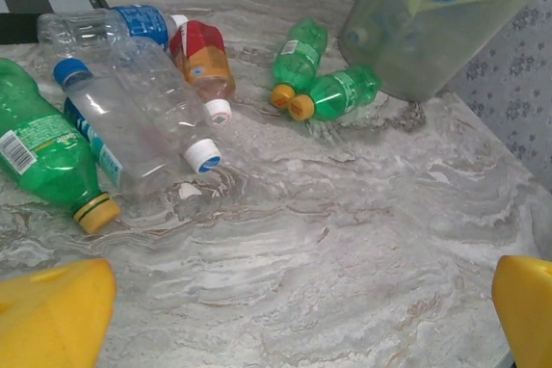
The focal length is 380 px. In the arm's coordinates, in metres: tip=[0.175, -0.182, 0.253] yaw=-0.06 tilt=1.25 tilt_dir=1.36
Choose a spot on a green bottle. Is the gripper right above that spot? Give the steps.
Green bottle: pixel (37, 151)
Where the gripper would land: below the picture
Error right in the picture: about -0.136 m
Error up in the picture: about 0.147 m
Picture right, in the arm's axes = (cos(yaw), sin(yaw)) = (cos(-0.06), sin(-0.06)) = (0.998, -0.060)
Picture up, in the arm's axes = (-sin(yaw), cos(yaw)) = (0.060, 0.998)
Move = error right * picture right + error up * picture up = -0.136 * (0.998, -0.060) + 0.147 * (0.060, 0.998) = (-0.127, 0.155) m
Target = tip + move = (0.175, -0.182) + (-0.127, 0.155) = (0.048, -0.027) m
Length of the move = sqrt((-0.127)^2 + 0.155^2) = 0.200 m
Lined up (within 0.02 m)? 0.200 >= 0.02, so no
